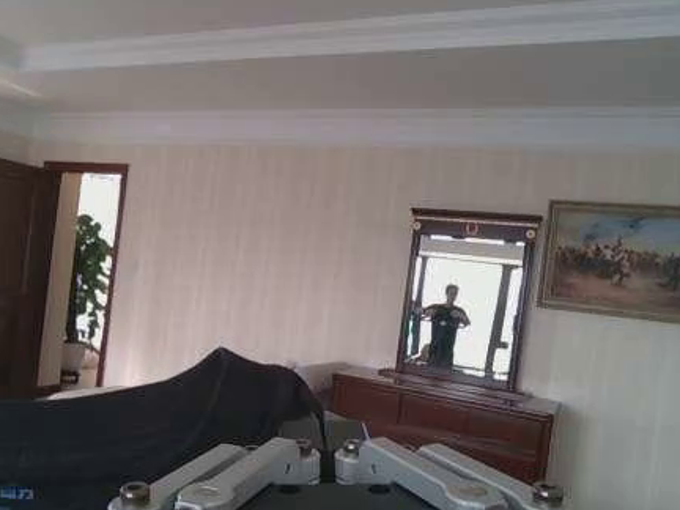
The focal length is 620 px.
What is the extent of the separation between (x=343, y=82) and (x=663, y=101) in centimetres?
162.4

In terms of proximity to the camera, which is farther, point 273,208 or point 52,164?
point 52,164

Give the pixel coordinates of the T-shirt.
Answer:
[29,450]

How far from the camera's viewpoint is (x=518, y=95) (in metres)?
3.417

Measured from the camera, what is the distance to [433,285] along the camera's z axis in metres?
3.715

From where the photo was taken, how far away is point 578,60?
2.844 meters

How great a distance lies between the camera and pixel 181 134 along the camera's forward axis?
4555mm

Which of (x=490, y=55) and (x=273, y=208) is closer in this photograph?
(x=490, y=55)

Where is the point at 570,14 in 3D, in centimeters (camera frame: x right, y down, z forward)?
(93.3, -97.4, 263.8)

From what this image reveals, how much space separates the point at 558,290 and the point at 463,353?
625 mm

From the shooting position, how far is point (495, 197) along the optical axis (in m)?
3.677

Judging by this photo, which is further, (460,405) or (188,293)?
(188,293)

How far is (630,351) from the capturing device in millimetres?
3347

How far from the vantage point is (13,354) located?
4.847 metres

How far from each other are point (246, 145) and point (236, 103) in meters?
0.323

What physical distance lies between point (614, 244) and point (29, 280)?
4.337 metres

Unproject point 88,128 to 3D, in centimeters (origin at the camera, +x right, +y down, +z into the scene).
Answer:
(-203.5, -102.9, 490.5)

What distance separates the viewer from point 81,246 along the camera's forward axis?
529.7 cm
